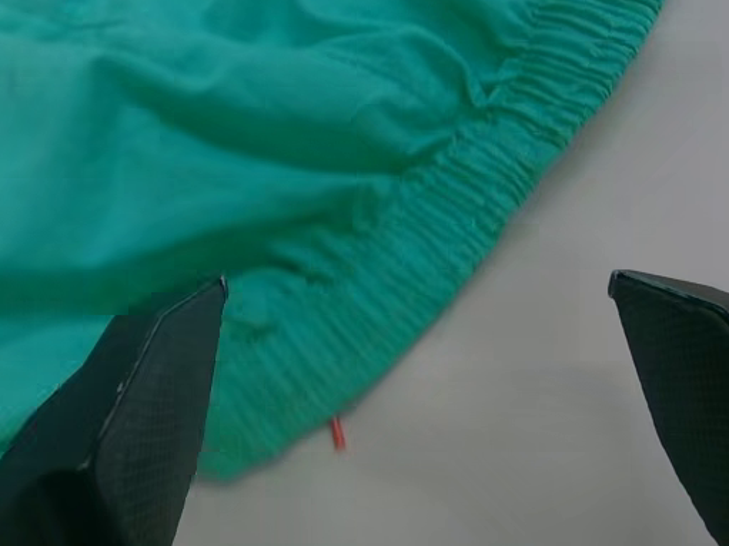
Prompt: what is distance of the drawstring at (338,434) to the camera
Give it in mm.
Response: 133 mm

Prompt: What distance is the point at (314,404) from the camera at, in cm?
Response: 12.8 cm

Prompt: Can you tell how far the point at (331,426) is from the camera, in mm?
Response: 135 mm

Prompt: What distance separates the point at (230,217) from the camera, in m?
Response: 0.124 m

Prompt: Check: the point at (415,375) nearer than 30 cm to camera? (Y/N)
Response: Y

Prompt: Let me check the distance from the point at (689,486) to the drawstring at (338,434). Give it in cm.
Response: 7.5 cm

